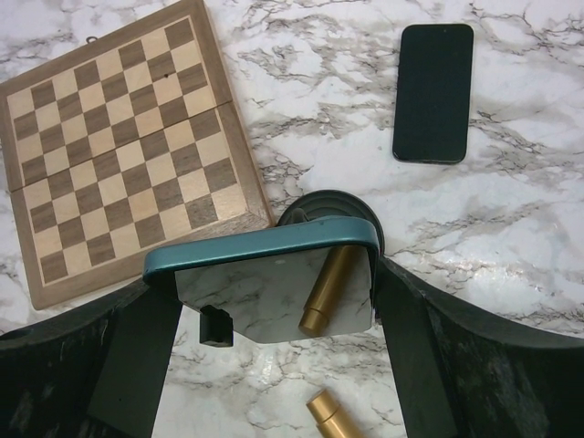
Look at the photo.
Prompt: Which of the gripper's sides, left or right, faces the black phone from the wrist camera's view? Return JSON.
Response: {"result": "right"}

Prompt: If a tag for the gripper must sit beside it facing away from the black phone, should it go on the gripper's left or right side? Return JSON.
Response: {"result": "left"}

